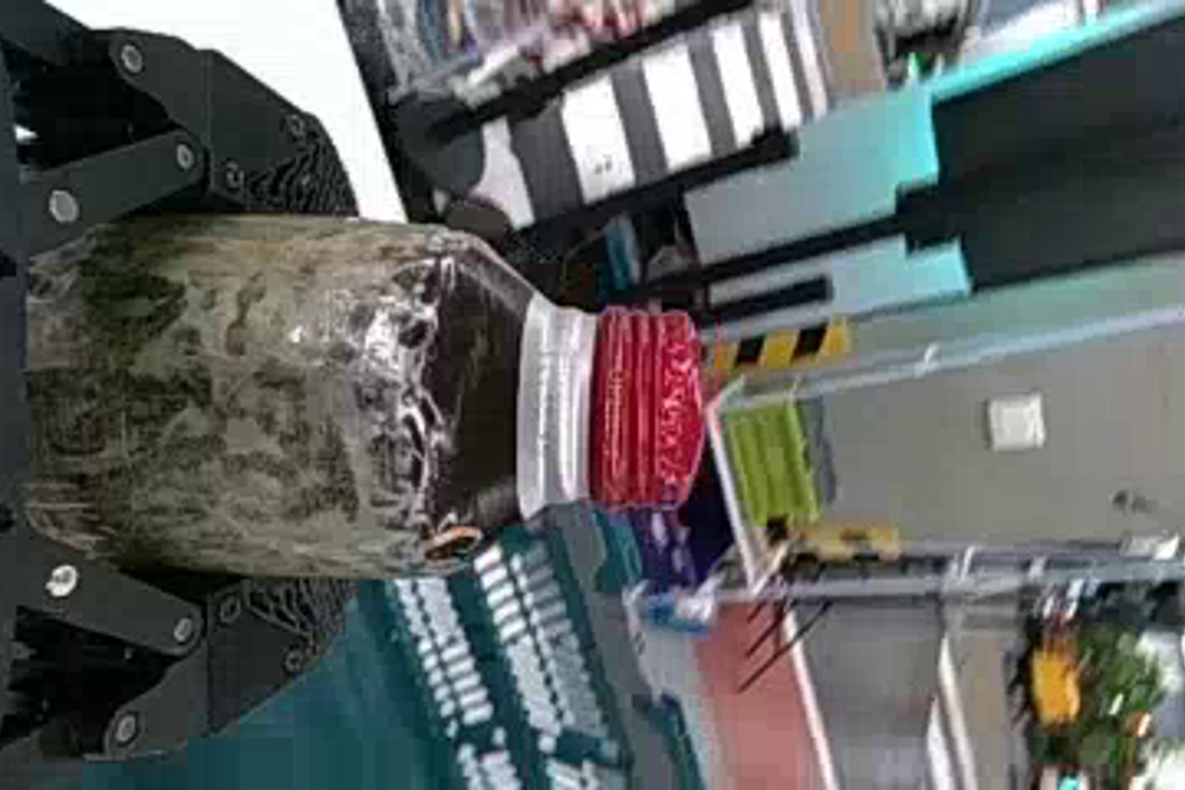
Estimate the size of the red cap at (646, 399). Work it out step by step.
True size ≈ 3.9 cm
Edges: (646, 314), (646, 505)
Size in the image = 505 - 314 = 191 px
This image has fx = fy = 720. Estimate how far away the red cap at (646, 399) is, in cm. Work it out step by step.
Depth = focal length * true size / size in the image = 720 * 3.9 / 191 = 14.7 cm
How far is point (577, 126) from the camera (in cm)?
255.0
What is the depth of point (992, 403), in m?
1.91
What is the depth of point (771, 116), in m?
4.54
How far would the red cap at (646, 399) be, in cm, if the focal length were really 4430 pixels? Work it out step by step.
Depth = focal length * true size / size in the image = 4430 * 3.9 / 191 = 90.5 cm
